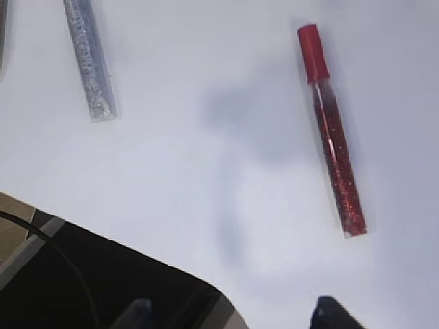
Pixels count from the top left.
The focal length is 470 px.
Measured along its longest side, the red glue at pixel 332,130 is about 5 inches.
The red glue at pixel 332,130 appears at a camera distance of 11 inches.
